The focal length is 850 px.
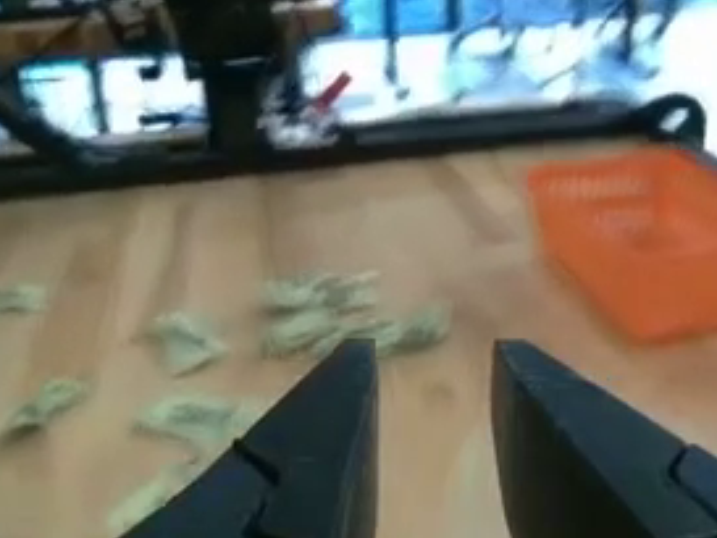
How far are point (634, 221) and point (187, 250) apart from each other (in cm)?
30.6

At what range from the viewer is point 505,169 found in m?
0.718

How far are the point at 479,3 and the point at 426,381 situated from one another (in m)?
3.968

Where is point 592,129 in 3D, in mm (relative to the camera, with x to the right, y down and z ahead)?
(214, -128, 777)

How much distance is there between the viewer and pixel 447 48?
418.8 cm

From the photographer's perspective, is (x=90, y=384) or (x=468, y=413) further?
(x=90, y=384)

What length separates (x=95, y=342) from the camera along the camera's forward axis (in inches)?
19.23

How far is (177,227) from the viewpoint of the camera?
649 mm

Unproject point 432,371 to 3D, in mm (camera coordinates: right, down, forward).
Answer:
(37, 52, 438)

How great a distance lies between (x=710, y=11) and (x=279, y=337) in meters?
4.345

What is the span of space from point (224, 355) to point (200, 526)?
0.406m

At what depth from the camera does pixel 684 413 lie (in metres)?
0.391

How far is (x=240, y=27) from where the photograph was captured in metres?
0.546

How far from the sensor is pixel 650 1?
418.8 cm

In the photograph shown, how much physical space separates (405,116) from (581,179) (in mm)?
304

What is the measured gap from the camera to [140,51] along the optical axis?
0.545 m

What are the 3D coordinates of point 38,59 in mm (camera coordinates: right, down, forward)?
(-620, -408, 1651)

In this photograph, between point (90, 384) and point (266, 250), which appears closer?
point (90, 384)

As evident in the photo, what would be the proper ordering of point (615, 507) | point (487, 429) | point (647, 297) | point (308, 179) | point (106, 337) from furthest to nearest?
point (308, 179) → point (106, 337) → point (647, 297) → point (487, 429) → point (615, 507)

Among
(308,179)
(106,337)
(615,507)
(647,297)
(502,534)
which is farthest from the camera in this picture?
(308,179)

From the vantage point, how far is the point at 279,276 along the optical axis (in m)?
0.551

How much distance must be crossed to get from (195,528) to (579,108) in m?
0.792

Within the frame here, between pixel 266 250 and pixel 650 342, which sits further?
pixel 266 250
